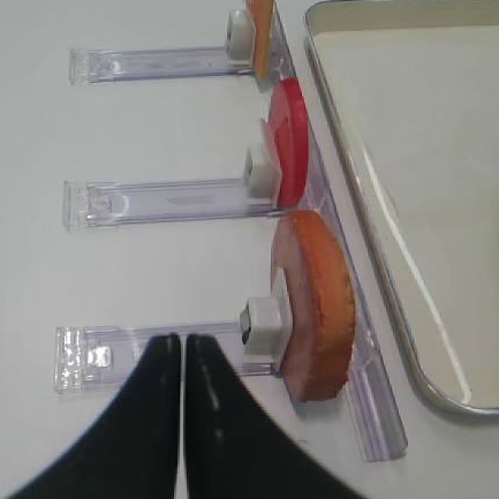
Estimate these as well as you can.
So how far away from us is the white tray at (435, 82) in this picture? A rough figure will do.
46 cm
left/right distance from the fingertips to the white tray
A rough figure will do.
Right: 21 cm
